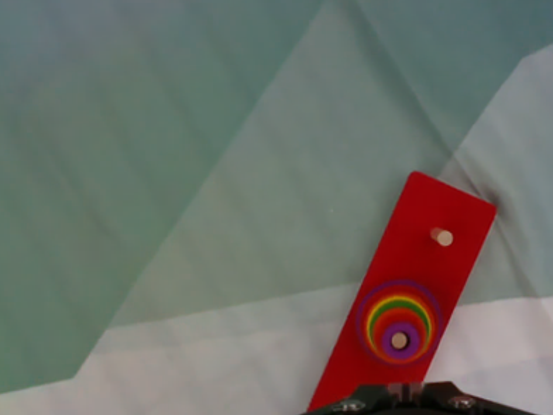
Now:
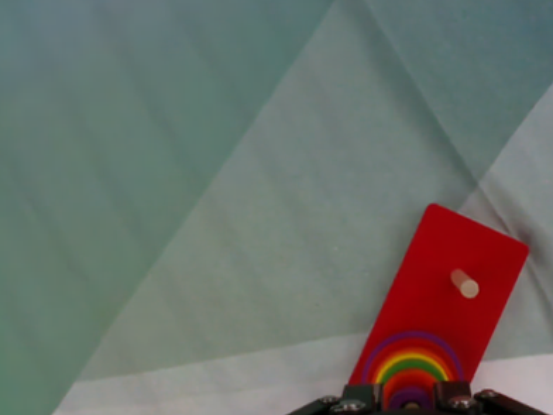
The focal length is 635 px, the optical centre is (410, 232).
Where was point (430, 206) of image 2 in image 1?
[413, 174]
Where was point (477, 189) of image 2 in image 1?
[452, 159]
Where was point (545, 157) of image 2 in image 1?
[510, 130]
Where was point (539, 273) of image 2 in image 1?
[505, 229]
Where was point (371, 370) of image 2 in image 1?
[363, 313]
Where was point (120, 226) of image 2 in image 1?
[144, 193]
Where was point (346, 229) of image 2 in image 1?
[340, 194]
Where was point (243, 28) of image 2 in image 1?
[248, 20]
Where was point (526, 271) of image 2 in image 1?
[495, 228]
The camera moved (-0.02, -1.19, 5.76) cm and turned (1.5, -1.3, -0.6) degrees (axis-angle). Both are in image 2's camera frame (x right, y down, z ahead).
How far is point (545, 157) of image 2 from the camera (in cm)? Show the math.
Same point in image 1: (510, 130)
Lens distortion: small
Corrected for the turn = (510, 130) rotated by (-1.5, 1.3, 0.6) degrees = (525, 148)
Shift in x = 525 - 545 = -20 px
Pixels from centre = 525 - 410 = 115 px
Depth = (focal length * move right - pixels from centre * move ahead) / shift = (635 * (-0.02) - 115 * 5.76) / (-20) = (-12.7 - 662.4) / (-20) = -675.1 / (-20) = 33.8 cm
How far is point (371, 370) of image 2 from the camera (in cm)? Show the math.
Same point in image 1: (363, 313)
Lens distortion: small
Corrected for the turn = (363, 313) rotated by (-1.5, 1.3, 0.6) degrees = (376, 329)
Shift in y = 329 - 370 = -41 px
Pixels from centre = 329 - 232 = 97 px
Depth = (focal length * move down - pixels from centre * move ahead) / shift = (635 * (-1.19) - 97 * 5.76) / (-41) = (-755.65 - 558.72) / (-41) = -1314.37 / (-41) = 32.1 cm
